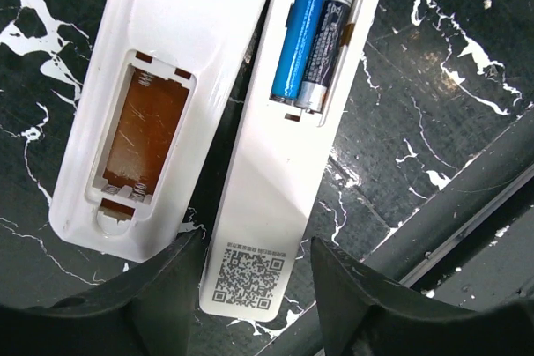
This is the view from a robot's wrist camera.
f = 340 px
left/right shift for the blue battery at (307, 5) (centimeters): 1.8 right
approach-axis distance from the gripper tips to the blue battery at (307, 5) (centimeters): 4.3
